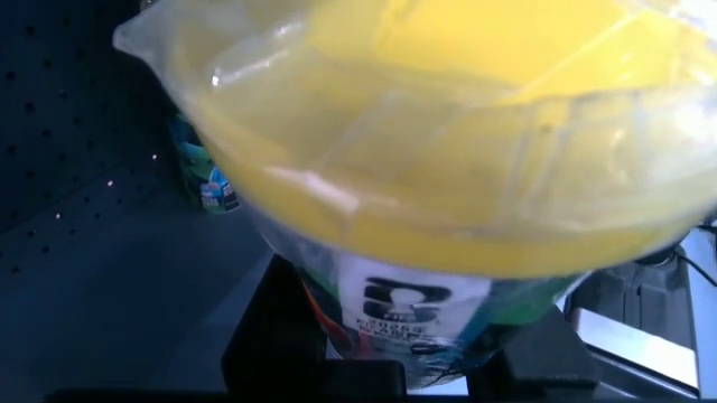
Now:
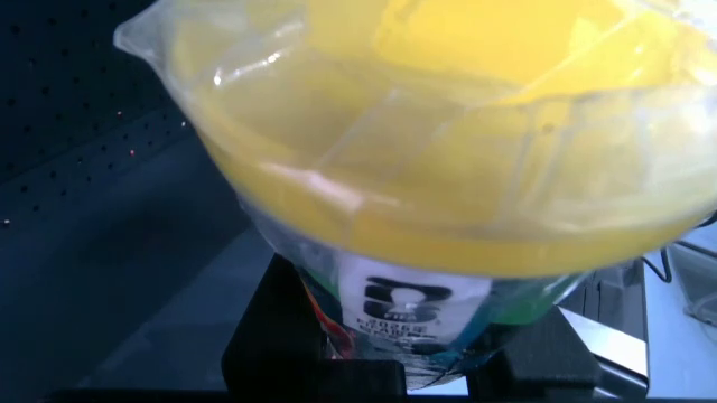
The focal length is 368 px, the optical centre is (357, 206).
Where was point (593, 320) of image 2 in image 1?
[632, 327]
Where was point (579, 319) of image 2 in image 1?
[616, 326]
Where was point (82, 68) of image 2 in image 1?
[112, 92]
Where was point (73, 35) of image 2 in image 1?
[103, 61]
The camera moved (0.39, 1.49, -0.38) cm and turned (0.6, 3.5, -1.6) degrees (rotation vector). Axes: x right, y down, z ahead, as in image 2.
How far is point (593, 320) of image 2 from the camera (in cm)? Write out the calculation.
Match in image 1: (632, 327)
Lens distortion: small
Without the rotation = (632, 327) rotated by (-0.6, -3.5, 1.6) degrees = (596, 333)
Parallax in y = 333 - 320 = 13 px
Pixels from centre = 333 - 206 = 127 px
Depth = (focal length × move down - pixels from centre × move ahead) / parallax = (368 × 1.49 - 127 × (-0.38)) / 13 = (548.32 - (-48.26)) / 13 = 596.58 / 13 = 45.9 cm
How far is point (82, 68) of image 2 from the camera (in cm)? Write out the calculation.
Match in image 1: (112, 92)
Lens distortion: small
Without the rotation = (112, 92) rotated by (-0.6, -3.5, 1.6) degrees = (82, 84)
Parallax in y = 84 - 68 = 16 px
Pixels from centre = 84 - 206 = -122 px
Depth = (focal length × move down - pixels from centre × move ahead) / parallax = (368 × 1.49 - (-122) × (-0.38)) / 16 = (548.32 - 46.36) / 16 = 501.96 / 16 = 31.4 cm
